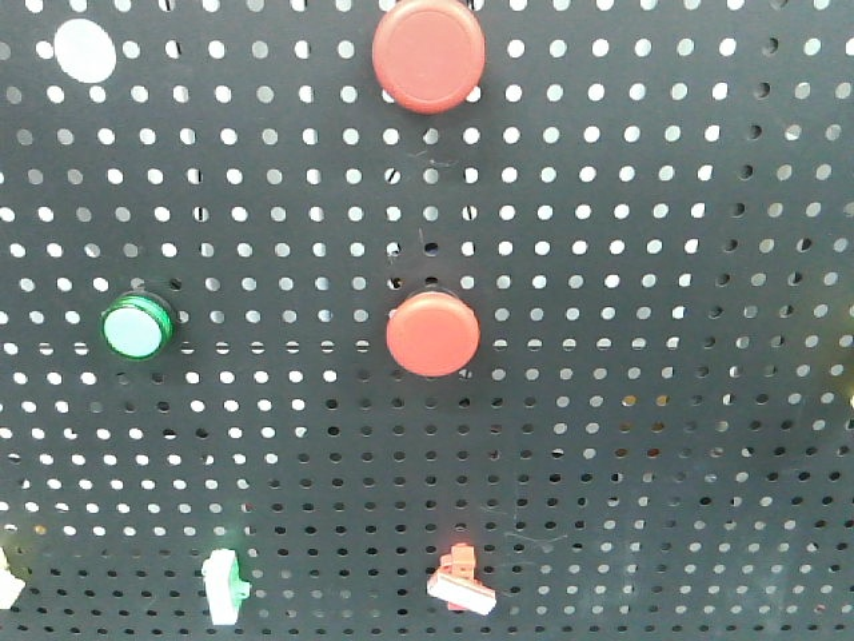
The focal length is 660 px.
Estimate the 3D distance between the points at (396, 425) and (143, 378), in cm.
12.1
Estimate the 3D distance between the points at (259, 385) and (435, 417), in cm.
8.5
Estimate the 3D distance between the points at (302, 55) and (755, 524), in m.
0.32
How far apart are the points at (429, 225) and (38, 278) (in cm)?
17.0
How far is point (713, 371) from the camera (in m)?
0.31
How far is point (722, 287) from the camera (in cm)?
29.2
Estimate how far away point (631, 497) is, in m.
0.34
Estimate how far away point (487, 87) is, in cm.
25.2
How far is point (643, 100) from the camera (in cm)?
25.6
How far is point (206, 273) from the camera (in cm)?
28.2
